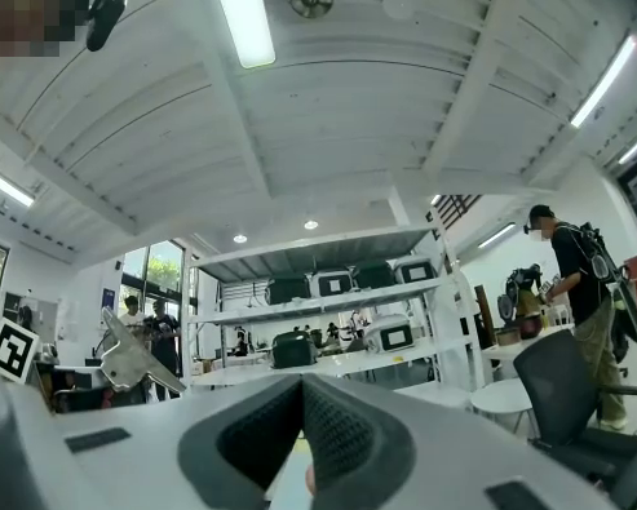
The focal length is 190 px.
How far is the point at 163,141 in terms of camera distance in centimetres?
134.2

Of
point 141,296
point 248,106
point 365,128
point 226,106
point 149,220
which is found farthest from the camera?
point 141,296

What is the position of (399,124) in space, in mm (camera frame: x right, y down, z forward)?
(817, -1300, 1724)

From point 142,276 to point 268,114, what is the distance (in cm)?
529.4

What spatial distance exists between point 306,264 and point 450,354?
1.556 metres

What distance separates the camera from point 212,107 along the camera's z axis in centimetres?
126.1

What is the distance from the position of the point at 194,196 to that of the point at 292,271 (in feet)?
5.042

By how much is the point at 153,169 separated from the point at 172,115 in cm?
68.5

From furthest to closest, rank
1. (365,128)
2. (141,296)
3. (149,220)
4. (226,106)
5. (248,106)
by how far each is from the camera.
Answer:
(141,296), (149,220), (365,128), (248,106), (226,106)

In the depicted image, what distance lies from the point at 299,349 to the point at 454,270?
4.086ft

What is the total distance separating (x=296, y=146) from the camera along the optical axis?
1814 mm

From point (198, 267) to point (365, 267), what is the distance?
129.8cm

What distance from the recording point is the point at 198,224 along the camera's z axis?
211.2 centimetres

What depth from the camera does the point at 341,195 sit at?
2216 mm

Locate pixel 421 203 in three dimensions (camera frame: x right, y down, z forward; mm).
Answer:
(1201, -613, 2150)

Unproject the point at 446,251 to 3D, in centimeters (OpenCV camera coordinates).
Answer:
(95.3, -4.5, 134.0)

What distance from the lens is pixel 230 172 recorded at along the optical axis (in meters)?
1.915

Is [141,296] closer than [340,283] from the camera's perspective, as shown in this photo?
No

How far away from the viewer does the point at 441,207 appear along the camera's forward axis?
4.862m

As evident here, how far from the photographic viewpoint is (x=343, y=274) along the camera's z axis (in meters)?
1.429

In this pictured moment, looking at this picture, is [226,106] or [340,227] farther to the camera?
[340,227]

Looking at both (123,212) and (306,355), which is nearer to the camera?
(306,355)

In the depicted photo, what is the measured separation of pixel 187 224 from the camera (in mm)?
2079
